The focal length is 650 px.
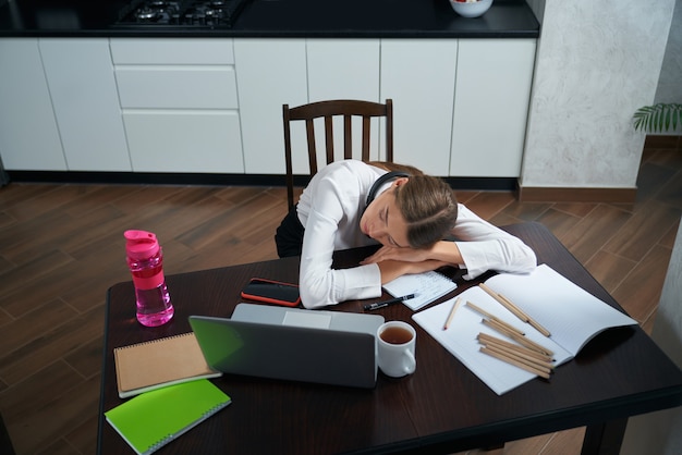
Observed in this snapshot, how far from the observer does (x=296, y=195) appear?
3781mm

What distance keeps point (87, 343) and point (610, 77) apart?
9.08 ft

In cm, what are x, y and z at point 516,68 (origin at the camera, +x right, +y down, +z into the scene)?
(91, -82, 335)

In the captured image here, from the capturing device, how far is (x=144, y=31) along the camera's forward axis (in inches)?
133

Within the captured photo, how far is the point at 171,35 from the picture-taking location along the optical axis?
3373 millimetres

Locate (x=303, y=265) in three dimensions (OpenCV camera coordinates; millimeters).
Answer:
(-94, 94, 1635)

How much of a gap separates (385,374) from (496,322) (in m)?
0.32

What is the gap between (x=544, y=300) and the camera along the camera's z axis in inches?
64.1

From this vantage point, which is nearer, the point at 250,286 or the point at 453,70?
the point at 250,286

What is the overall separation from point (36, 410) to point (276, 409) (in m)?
1.46

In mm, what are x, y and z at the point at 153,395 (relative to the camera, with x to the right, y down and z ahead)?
(-400, 359, 1386)

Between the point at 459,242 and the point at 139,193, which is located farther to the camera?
the point at 139,193

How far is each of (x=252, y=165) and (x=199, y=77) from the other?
571mm

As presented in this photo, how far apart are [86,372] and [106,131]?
164 cm

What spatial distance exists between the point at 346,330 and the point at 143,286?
525mm

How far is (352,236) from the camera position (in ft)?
6.26

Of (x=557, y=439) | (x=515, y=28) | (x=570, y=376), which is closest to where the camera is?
(x=570, y=376)

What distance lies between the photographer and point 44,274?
122 inches

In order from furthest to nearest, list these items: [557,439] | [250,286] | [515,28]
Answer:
[515,28] → [557,439] → [250,286]

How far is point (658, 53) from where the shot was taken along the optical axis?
3.21 m

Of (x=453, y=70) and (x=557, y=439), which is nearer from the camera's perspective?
(x=557, y=439)

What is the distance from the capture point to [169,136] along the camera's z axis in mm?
3678

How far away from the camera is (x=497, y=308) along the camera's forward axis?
1.61 m
